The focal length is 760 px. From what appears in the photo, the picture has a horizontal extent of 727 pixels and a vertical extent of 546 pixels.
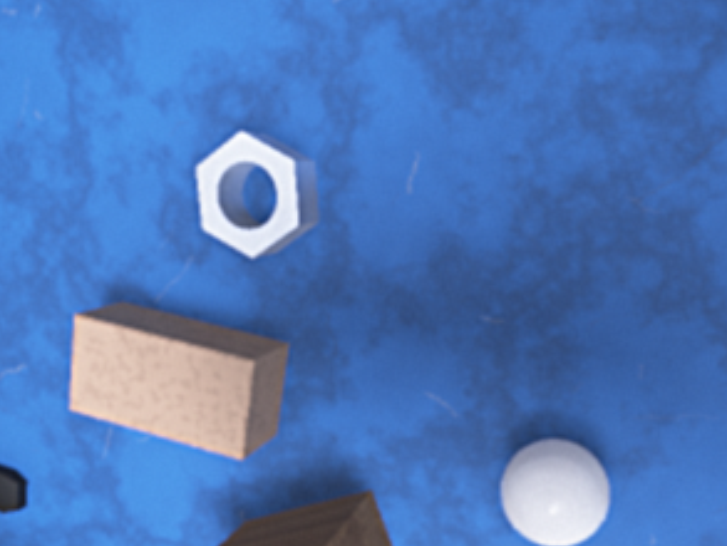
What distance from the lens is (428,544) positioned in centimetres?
24.9

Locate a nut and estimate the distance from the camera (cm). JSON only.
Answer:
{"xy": [231, 204], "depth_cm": 24.8}

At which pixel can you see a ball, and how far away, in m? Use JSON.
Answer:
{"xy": [554, 492], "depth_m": 0.203}

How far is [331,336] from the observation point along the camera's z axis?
0.824 ft

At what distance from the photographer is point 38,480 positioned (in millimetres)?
298

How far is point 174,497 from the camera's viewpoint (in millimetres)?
279

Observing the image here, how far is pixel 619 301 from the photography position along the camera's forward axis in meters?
0.22

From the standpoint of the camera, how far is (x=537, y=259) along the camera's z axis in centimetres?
22.7

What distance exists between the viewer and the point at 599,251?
221mm

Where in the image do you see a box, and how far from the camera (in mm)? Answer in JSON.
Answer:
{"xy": [177, 378], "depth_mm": 240}

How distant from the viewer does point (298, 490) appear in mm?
262
